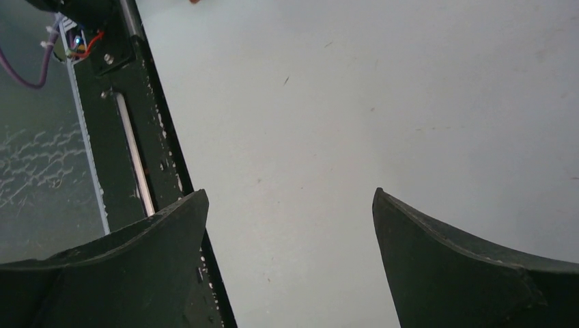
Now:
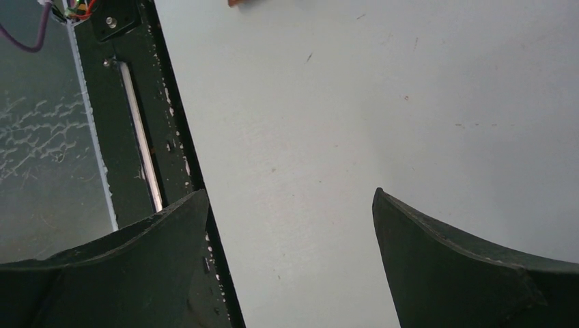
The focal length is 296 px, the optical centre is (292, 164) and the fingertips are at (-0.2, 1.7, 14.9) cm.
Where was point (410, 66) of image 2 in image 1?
[373, 83]
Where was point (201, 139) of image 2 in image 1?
[192, 158]
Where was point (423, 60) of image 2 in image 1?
[384, 77]
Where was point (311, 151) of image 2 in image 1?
[293, 161]
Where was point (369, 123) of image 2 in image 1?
[342, 133]
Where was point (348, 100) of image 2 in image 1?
[323, 115]
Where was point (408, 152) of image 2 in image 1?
[379, 156]
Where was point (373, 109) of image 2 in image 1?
[345, 121]
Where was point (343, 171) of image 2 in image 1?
[323, 177]
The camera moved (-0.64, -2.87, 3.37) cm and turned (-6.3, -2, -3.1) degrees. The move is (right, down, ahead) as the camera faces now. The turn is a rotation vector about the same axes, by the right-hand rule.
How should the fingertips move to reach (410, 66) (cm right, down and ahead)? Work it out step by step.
Match in image 1: (373, 83)
Lens distortion: small
With the camera's turn undone = (373, 83) rotated by (6.3, 2, 3.1) degrees = (393, 51)
Parallax in x = 393 − 410 = -17 px
Pixels from centre = 393 − 292 = 101 px
Depth = (focal length × move right − pixels from centre × move ahead) ÷ parallax = (296 × (-0.64) − 101 × 3.37) ÷ (-17) = (-189.44 − 340.37) ÷ (-17) = -529.81 ÷ (-17) = 31.2 cm
Right of the camera ≈ 12.6 cm
Down from the camera ≈ -10.3 cm
Offset = (right, down, depth) − fingertips = (12.6, -10.3, 31.2) − (-0.2, 1.7, 14.9) = (12.8, -12.0, 16.3) cm
Between the fingers? no
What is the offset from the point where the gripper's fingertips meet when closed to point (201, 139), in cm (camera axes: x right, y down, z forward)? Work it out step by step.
Match in image 1: (192, 158)
Lens distortion: small
With the camera's turn undone = (192, 158) rotated by (6.3, 2, 3.1) degrees = (204, 120)
Parallax in y = 120 − 139 = -19 px
Pixels from centre = 120 − 164 = -44 px
Depth = (focal length × move down − pixels from centre × move ahead) ÷ parallax = (296 × (-2.87) − (-44) × 3.37) ÷ (-19) = (-849.52 − (-148.28)) ÷ (-19) = -701.24 ÷ (-19) = 36.9 cm
Right of the camera = (x − centre x) × depth ÷ focal length = (201 − 292) × 36.9 ÷ 296 = -11.3 cm
Down from the camera = (y − centre y) × depth ÷ focal length = (139 − 164) × 36.9 ÷ 296 = -3.1 cm
Offset = (right, down, depth) − fingertips = (-11.3, -3.1, 36.9) − (-0.2, 1.7, 14.9) = (-11.1, -4.8, 22.0) cm
Between the fingers? no
